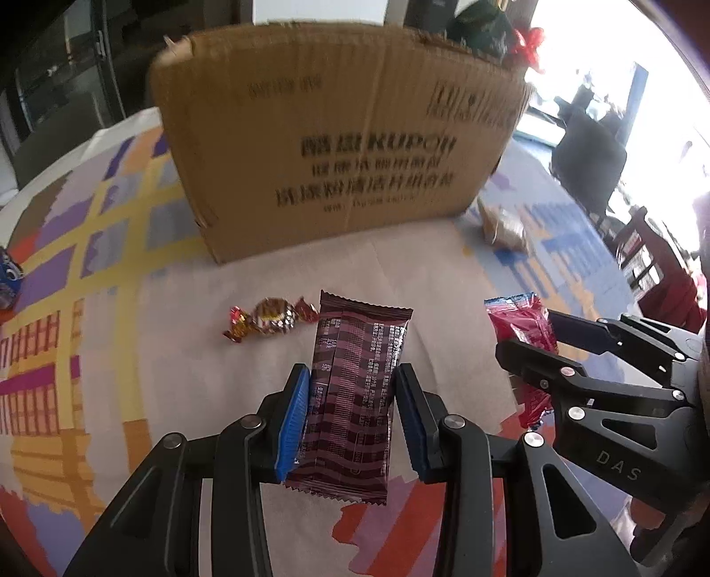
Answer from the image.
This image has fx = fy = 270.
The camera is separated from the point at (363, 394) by 4.5 in.
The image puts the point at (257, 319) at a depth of 6.2 in.
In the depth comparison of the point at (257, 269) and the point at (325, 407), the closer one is the point at (325, 407).
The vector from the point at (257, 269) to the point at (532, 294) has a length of 7.5 in.
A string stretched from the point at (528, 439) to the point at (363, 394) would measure 2.8 in.
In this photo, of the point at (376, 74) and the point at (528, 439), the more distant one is the point at (376, 74).
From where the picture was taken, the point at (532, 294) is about 5.8 in away.
